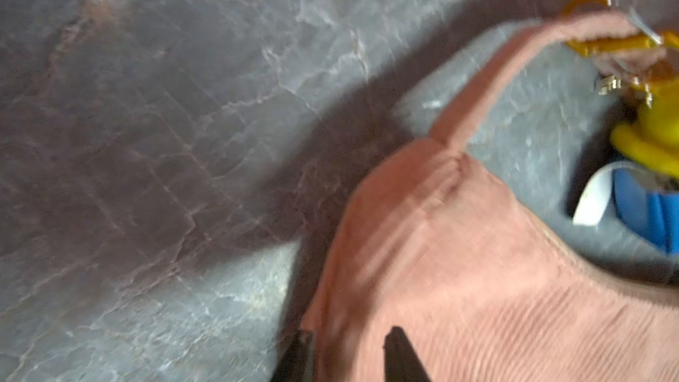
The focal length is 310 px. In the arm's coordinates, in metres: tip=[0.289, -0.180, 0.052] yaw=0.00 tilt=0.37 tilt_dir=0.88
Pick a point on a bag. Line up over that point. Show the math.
Bag: pixel (562, 354)
Going straight down, the gripper lands at: (326, 274)
Error right in the image ≈ 0.102 m
Error up in the image ≈ -0.035 m
Image right, in the arm's axes = (cos(yaw), sin(yaw)) = (cos(0.00), sin(0.00)) = (1.000, 0.000)
Image up, in the arm's axes = (-sin(yaw), cos(yaw)) = (0.000, 1.000)
Move = error right · image right + error up · image up = 0.102 · (1.000, 0.000) + (-0.035) · (0.000, 1.000) = (0.102, -0.035) m
Target = tip + move = (0.289, -0.180) + (0.102, -0.035) = (0.391, -0.215) m
Length of the move = √(0.102² + (-0.035)²) = 0.108 m
Lined up before moving (within 0.02 m)? 0.108 ≥ 0.02, so no
